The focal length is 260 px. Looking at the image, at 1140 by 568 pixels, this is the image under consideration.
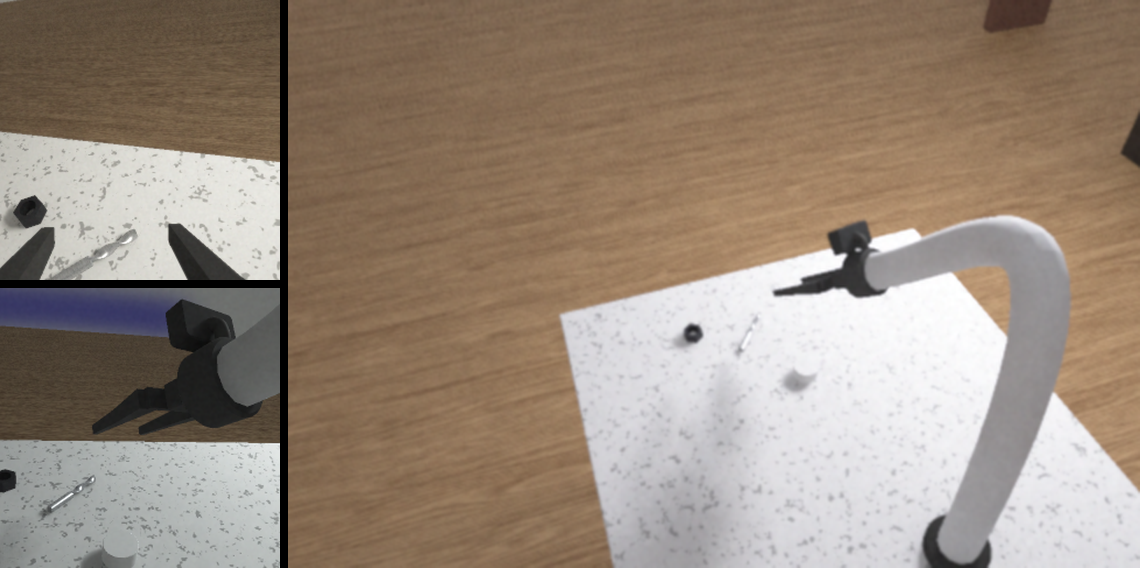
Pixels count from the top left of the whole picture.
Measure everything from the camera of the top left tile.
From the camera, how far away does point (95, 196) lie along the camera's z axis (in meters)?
0.326

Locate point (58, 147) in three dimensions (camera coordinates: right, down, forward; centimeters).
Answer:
(-13.4, 1.2, 40.7)

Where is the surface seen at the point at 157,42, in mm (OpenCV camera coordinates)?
(127, -855, 2355)

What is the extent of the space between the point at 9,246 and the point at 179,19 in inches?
108.91

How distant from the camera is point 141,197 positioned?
1.038 ft

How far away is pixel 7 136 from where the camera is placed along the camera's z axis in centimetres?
45.1

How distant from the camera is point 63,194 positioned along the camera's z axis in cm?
33.6

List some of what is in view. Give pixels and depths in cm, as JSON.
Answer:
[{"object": "nut", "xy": [26, 209], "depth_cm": 31.9}]

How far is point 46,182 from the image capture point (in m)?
0.355

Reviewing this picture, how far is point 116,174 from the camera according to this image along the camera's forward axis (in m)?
0.348

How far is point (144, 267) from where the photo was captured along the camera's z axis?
257 mm

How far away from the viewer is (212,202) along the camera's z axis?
0.300m
